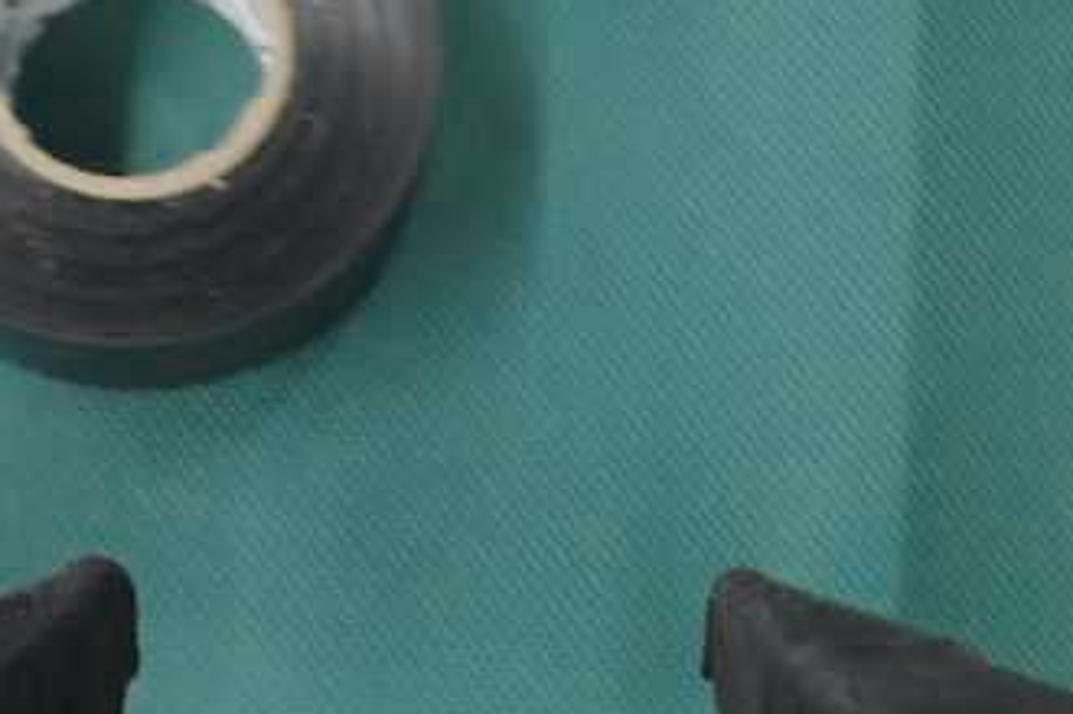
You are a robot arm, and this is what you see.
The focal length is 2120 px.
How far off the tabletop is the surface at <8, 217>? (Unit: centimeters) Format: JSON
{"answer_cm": 1.9}
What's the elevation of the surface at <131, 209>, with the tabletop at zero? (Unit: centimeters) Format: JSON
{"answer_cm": 1.9}
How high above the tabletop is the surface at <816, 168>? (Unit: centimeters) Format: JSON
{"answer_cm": 0.0}
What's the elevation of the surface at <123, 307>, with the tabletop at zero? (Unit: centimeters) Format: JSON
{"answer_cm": 1.9}
